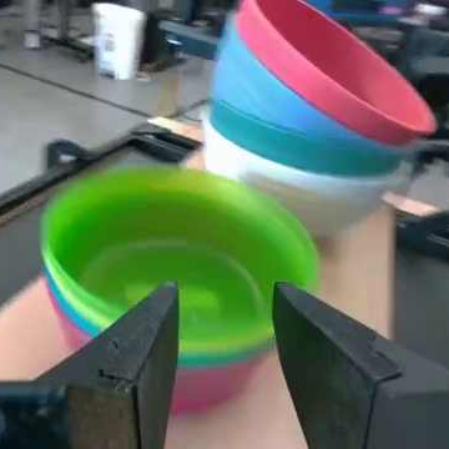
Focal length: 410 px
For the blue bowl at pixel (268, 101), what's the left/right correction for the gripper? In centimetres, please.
3.2 right

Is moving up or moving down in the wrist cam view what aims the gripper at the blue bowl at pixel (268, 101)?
up

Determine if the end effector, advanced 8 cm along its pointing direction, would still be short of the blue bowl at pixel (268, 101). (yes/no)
Yes.

